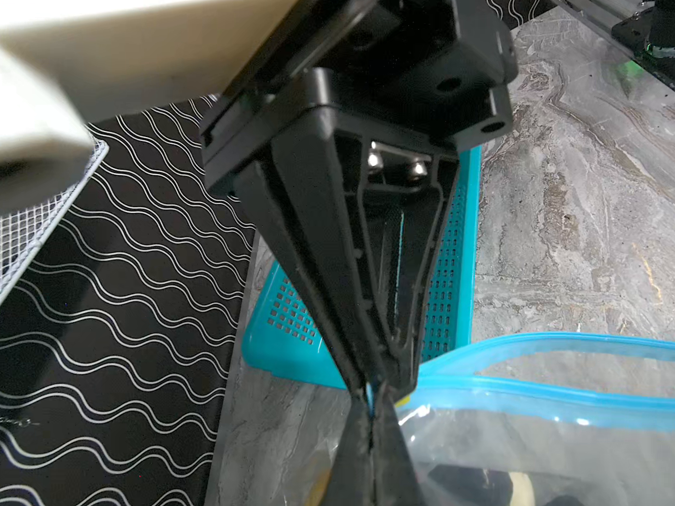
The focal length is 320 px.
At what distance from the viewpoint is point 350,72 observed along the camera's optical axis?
7.7 cm

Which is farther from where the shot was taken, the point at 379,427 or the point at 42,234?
the point at 42,234

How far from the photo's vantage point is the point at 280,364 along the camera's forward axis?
0.349m

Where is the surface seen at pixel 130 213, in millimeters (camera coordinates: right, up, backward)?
(-304, 57, -515)

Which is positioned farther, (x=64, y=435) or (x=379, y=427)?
(x=64, y=435)

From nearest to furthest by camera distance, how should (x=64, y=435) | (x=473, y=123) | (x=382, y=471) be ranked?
(x=382, y=471)
(x=473, y=123)
(x=64, y=435)

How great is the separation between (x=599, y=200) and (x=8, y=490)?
0.663 metres

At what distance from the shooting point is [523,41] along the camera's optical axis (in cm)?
56.2

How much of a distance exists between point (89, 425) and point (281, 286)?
0.241 meters

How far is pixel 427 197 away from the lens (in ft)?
0.346

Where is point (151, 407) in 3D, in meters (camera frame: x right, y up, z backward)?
(-0.234, -0.184, -0.455)

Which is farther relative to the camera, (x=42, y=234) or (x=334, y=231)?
(x=42, y=234)

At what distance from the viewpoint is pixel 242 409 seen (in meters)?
0.482

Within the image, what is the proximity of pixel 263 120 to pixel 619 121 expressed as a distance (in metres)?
0.519

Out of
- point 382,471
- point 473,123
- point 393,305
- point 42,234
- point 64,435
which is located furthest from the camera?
point 64,435

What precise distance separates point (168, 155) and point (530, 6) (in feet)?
2.575

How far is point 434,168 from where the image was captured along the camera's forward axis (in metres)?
0.097

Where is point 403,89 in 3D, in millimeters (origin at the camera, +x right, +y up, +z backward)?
(17, 40, -78)

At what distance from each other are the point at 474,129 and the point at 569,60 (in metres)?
0.590

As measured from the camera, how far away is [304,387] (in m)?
0.446

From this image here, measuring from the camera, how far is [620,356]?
27.4cm

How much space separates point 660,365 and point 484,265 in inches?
7.28

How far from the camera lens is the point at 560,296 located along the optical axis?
32.5cm
